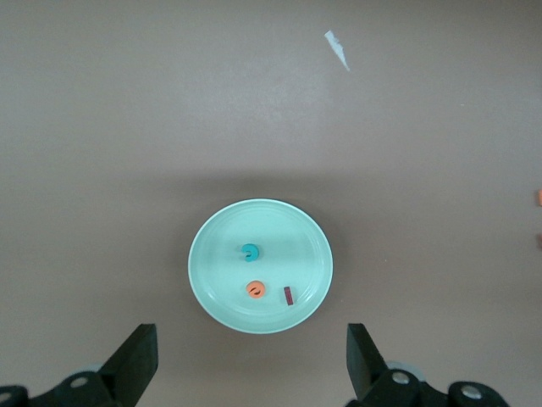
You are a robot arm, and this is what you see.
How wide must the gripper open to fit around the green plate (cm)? 19.5
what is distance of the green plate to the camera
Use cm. 45.8
